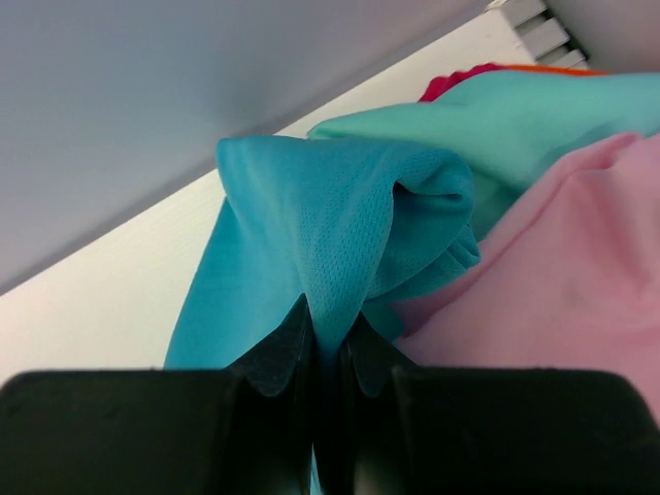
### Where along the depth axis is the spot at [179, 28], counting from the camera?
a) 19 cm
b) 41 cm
a)

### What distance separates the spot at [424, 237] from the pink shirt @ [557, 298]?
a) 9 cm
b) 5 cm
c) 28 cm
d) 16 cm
a)

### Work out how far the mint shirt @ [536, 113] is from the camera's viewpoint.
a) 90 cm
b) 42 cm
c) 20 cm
c)

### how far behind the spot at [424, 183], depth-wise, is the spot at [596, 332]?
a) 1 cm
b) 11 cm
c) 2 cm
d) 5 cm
d)

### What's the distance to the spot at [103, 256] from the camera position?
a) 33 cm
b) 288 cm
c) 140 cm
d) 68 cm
a)

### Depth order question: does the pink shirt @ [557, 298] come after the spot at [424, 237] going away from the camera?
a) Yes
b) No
a)

